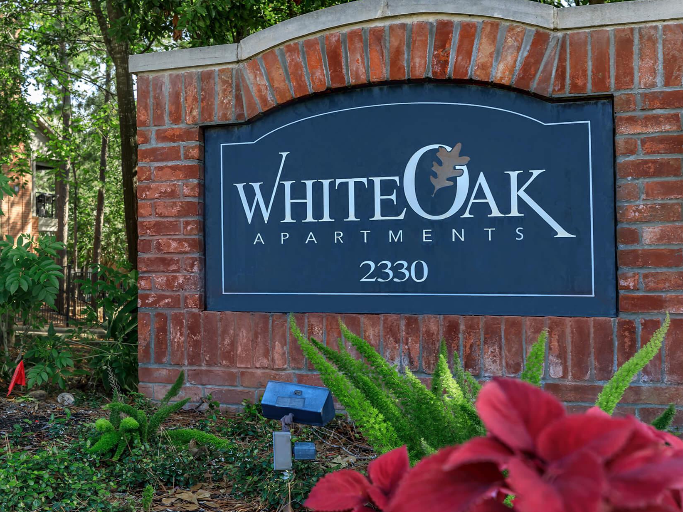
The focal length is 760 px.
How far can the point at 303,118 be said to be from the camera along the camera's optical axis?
3864 mm

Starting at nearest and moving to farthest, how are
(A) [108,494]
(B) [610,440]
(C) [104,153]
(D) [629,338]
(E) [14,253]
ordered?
(B) [610,440] < (A) [108,494] < (D) [629,338] < (E) [14,253] < (C) [104,153]

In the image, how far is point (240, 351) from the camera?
388cm

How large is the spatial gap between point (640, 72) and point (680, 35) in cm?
22

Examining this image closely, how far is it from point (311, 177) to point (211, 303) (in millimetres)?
858

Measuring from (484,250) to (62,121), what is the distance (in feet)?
57.4

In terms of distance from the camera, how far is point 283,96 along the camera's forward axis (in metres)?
3.86

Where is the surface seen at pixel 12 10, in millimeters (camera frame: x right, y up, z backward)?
(-5477, 4090, -12447)

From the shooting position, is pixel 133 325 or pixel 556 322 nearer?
pixel 556 322

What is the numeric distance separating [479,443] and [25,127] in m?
13.2

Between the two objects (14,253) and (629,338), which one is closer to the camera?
(629,338)

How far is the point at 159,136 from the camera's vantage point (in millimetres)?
4057

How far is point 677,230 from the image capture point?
333 centimetres

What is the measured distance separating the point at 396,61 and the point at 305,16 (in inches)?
20.8

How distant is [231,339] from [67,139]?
14010 millimetres

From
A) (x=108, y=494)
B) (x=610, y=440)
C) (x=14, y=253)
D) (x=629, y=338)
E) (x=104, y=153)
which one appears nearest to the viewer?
(x=610, y=440)

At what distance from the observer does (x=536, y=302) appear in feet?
11.5

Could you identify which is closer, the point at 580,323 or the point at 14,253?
the point at 580,323

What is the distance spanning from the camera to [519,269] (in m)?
3.53

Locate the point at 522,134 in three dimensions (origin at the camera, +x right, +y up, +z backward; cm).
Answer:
(83, 56, -354)

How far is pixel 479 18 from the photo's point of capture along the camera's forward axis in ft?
11.7

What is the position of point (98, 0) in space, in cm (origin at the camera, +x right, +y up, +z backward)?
(-318, 335, -983)

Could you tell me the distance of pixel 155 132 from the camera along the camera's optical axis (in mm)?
4063
